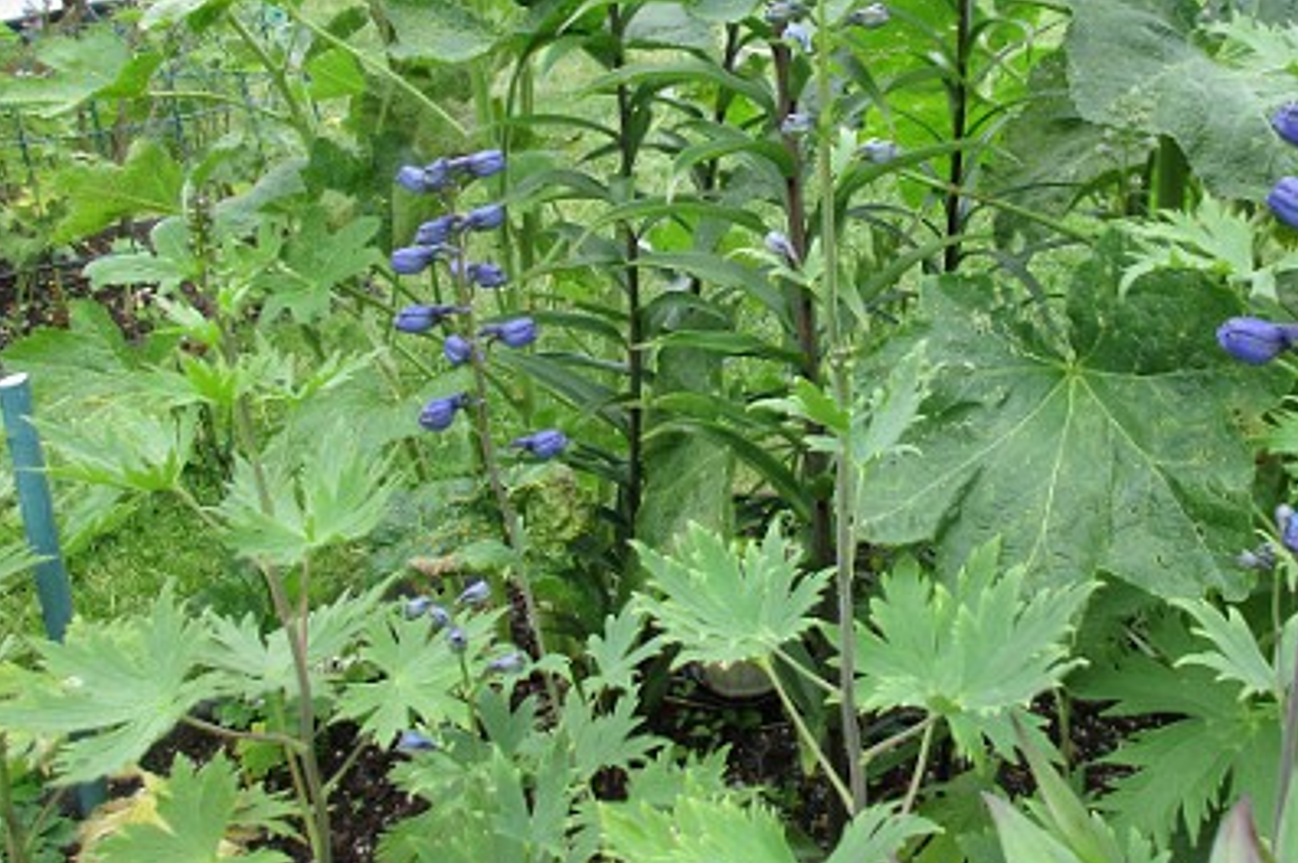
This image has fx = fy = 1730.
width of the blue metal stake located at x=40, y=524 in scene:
0.02 m
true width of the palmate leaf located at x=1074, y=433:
0.28 m
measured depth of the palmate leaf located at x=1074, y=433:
1.24 m
